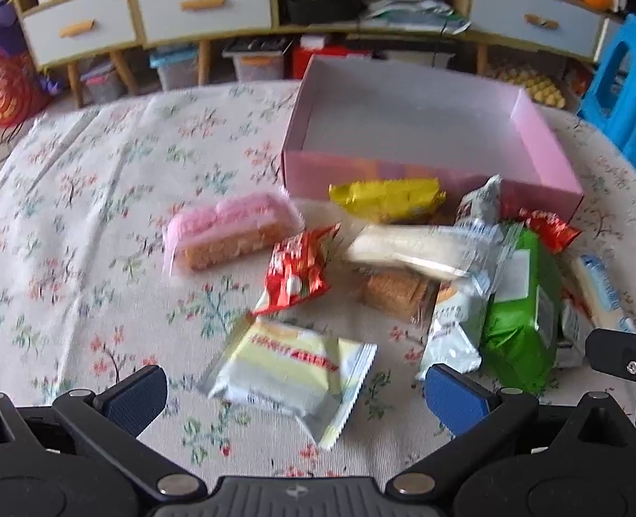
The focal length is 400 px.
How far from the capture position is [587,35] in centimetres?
88.6

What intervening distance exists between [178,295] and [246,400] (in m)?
0.098

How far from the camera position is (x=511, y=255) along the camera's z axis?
0.211 meters

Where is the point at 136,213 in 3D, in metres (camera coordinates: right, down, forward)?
(-0.150, -0.039, 0.307)

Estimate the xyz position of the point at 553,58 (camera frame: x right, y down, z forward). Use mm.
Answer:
(915, -774, 1204)

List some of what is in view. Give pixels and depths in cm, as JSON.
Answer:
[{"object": "red packet", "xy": [296, 268], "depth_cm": 23.3}, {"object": "pale yellow wafer packet", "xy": [294, 372], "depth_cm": 19.6}, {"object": "empty pink box", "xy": [331, 164], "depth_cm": 28.6}, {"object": "pink cake pack", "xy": [229, 228], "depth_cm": 26.2}]

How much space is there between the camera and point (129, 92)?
43.05 inches

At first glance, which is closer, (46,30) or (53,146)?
(53,146)

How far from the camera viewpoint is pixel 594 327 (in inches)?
9.23

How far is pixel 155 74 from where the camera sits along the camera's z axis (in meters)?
1.090

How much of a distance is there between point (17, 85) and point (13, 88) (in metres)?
0.018

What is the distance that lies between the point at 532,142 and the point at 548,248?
0.532 feet

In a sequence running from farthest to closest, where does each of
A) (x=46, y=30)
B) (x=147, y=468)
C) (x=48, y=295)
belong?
(x=46, y=30) → (x=48, y=295) → (x=147, y=468)

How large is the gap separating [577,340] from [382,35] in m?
1.001

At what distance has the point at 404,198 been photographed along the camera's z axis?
0.817ft

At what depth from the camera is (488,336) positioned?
7.66 inches

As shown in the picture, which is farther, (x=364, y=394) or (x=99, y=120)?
(x=99, y=120)

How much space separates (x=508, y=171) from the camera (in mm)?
353
